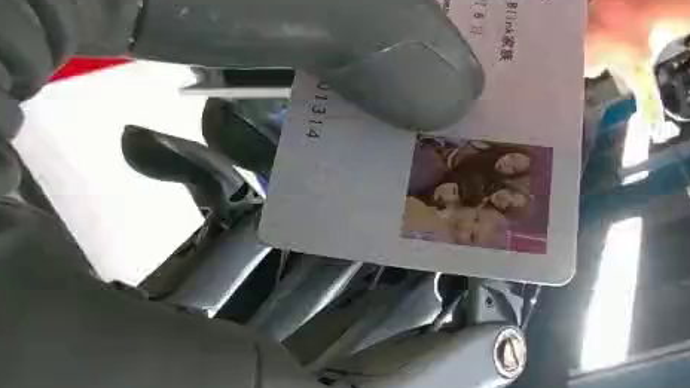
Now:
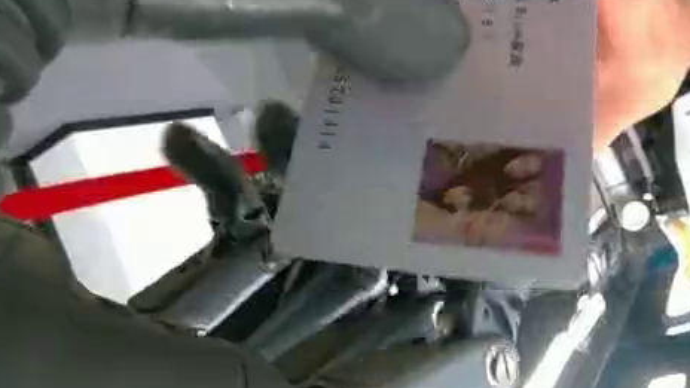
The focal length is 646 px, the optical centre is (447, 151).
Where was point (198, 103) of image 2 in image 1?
out of view
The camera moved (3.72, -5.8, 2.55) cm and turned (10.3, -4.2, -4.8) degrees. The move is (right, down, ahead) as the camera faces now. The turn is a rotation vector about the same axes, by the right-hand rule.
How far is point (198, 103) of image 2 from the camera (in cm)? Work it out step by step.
Same point in image 1: out of view, so can't triangulate
Estimated depth ≈ 271.0 cm
